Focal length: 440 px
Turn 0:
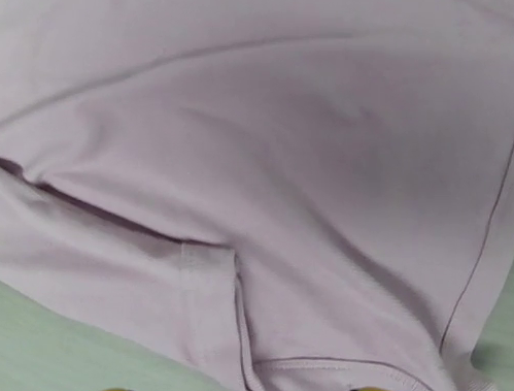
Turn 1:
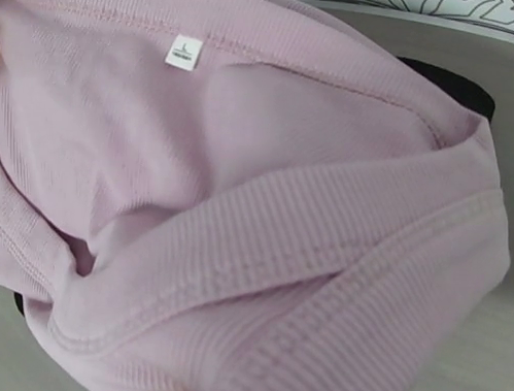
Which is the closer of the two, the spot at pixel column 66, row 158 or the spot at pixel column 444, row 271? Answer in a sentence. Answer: It's the spot at pixel column 444, row 271.
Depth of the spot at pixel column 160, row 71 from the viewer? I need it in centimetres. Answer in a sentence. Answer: The camera is 14.8 cm from the spot at pixel column 160, row 71.
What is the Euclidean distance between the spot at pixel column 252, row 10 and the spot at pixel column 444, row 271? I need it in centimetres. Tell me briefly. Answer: About 10.7 cm apart.
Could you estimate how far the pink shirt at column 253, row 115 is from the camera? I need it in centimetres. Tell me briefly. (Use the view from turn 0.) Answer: Maybe 20.8 cm.
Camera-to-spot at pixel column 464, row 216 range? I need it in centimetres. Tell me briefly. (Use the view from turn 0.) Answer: About 21.4 cm.
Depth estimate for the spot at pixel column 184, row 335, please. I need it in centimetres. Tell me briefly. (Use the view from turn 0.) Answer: Somewhere near 21.7 cm.
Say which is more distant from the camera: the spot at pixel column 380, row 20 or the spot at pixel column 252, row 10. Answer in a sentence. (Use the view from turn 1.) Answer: The spot at pixel column 380, row 20 sits farther back.
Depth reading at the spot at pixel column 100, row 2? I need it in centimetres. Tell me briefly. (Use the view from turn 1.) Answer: Looks like 14.9 cm.
